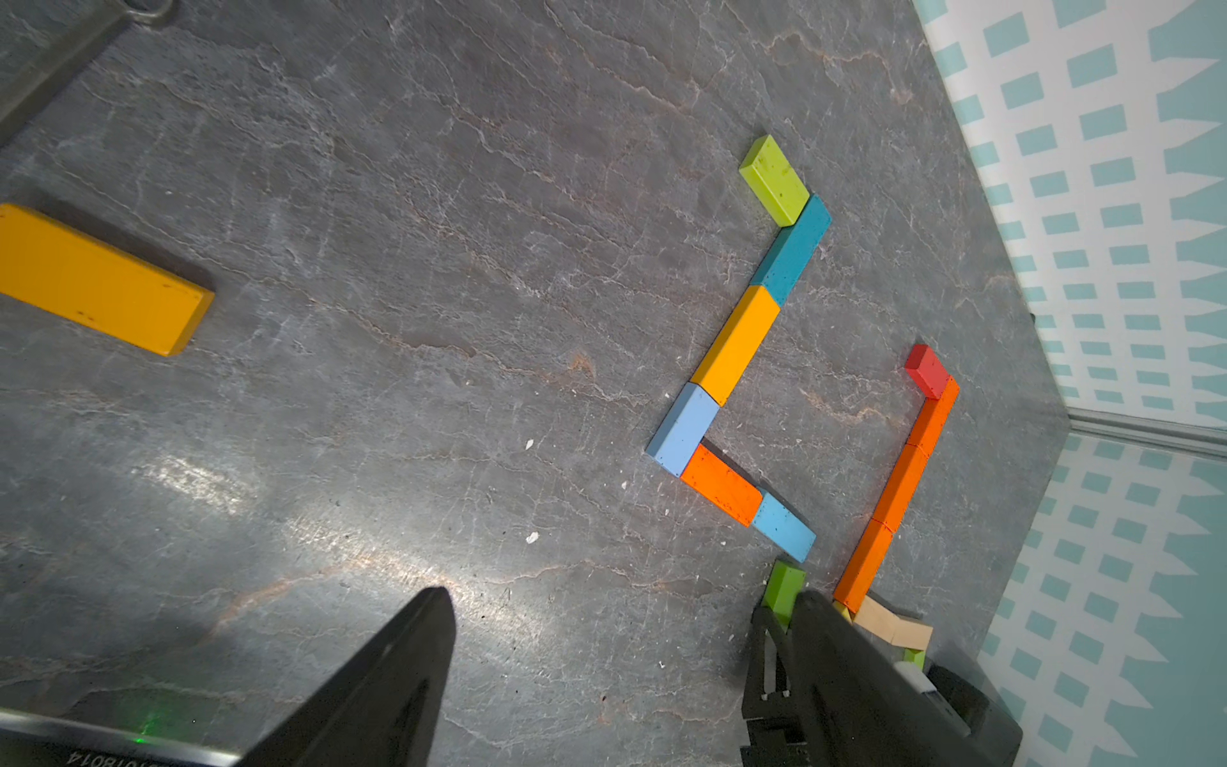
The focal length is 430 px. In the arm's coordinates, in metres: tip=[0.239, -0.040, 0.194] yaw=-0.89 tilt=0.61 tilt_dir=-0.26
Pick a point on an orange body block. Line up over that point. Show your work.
Orange body block: pixel (722, 486)
Going straight down, the gripper lands at: (466, 427)
Offset right in the image ≈ 0.188 m
Offset up in the image ≈ -0.063 m
Image right, in the arm's axes = (cos(yaw), sin(yaw)) = (cos(-0.89), sin(-0.89)) = (0.629, -0.777)
Image up, in the arm's axes = (-sin(yaw), cos(yaw)) = (0.777, 0.629)
Move = offset right × image right + offset up × image up = 0.188 × (0.629, -0.777) + (-0.063) × (0.777, 0.629) = (0.069, -0.186) m
Target = tip + move = (0.239, -0.040) + (0.069, -0.186) = (0.308, -0.226) m
Distance to move = √(0.069² + (-0.186)²) = 0.198 m
Lined up before the move (within 0.02 m)? 0.198 ≥ 0.02, so no
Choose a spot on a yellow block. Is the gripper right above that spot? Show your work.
Yellow block: pixel (735, 347)
Going straight down, the gripper lands at: (466, 427)
Offset right in the image ≈ 0.194 m
Offset up in the image ≈ 0.040 m
Image right, in the arm's axes = (cos(yaw), sin(yaw)) = (cos(-0.89), sin(-0.89)) = (0.629, -0.777)
Image up, in the arm's axes = (-sin(yaw), cos(yaw)) = (0.777, 0.629)
Move = offset right × image right + offset up × image up = 0.194 × (0.629, -0.777) + 0.040 × (0.777, 0.629) = (0.153, -0.126) m
Target = tip + move = (0.239, -0.040) + (0.153, -0.126) = (0.392, -0.166) m
Distance to move = √(0.153² + (-0.126)²) = 0.198 m
Lined up (within 0.02 m)? 0.198 ≥ 0.02, so no
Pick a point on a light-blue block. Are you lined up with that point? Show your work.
Light-blue block: pixel (692, 413)
Going straight down, the gripper lands at: (466, 427)
Offset right in the image ≈ 0.156 m
Offset up in the image ≈ -0.005 m, ignoring height (the point only appears above the landing spot because of the viewpoint)
Image right, in the arm's axes = (cos(yaw), sin(yaw)) = (cos(-0.89), sin(-0.89)) = (0.629, -0.777)
Image up, in the arm's axes = (-sin(yaw), cos(yaw)) = (0.777, 0.629)
Move = offset right × image right + offset up × image up = 0.156 × (0.629, -0.777) + (-0.005) × (0.777, 0.629) = (0.094, -0.124) m
Target = tip + move = (0.239, -0.040) + (0.094, -0.124) = (0.333, -0.164) m
Distance to move = √(0.094² + (-0.124)²) = 0.156 m
Lined up (within 0.02 m)? 0.156 ≥ 0.02, so no
